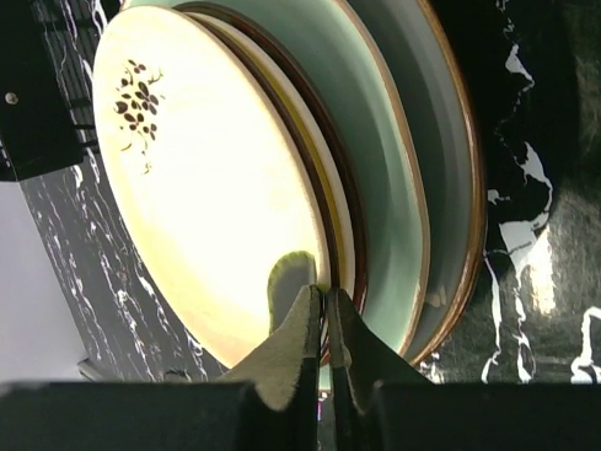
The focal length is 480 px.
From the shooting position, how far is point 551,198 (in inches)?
6.16

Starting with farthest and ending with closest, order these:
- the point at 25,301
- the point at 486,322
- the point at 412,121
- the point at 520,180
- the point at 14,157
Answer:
1. the point at 25,301
2. the point at 14,157
3. the point at 486,322
4. the point at 520,180
5. the point at 412,121

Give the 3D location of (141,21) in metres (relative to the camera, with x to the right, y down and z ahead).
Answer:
(-0.052, -0.068, 0.163)

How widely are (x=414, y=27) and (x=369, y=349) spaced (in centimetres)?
8.9

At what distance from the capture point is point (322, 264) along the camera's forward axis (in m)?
0.140

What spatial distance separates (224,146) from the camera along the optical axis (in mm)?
175

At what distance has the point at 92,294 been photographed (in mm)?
603

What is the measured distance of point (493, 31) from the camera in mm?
152

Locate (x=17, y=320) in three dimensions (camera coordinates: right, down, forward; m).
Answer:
(-0.430, 0.145, 0.753)

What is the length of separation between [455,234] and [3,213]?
2.483 feet

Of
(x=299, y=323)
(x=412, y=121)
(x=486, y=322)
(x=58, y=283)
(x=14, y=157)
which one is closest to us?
(x=299, y=323)

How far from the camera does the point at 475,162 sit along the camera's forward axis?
0.437ft

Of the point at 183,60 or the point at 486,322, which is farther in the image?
the point at 486,322

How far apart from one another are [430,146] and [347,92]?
29 mm

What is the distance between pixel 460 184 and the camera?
0.449 feet

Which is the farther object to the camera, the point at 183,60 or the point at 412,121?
the point at 183,60

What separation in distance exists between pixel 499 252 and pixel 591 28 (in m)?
0.081

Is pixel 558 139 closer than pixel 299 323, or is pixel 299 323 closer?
pixel 299 323

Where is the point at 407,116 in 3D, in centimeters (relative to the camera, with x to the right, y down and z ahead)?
(3.1, -3.2, 13.9)

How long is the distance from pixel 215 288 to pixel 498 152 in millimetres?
134

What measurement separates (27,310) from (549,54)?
0.813 meters

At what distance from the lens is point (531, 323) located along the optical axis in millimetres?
178

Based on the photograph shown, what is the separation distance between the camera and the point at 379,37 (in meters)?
0.138
